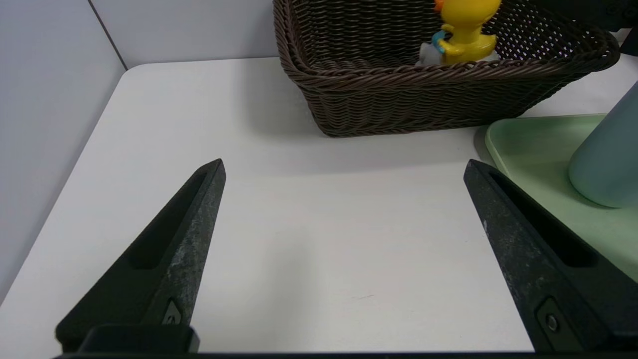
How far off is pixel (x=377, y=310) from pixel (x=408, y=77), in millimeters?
Roughly 179 millimeters
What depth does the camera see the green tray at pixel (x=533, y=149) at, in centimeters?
Roughly 32.2 centimeters
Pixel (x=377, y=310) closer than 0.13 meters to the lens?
No
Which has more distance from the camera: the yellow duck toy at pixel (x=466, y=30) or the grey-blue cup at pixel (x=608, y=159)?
The yellow duck toy
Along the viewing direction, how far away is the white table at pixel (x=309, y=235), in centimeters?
Roughly 27.3 centimeters
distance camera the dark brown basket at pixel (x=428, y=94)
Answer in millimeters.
Roughly 284 millimeters
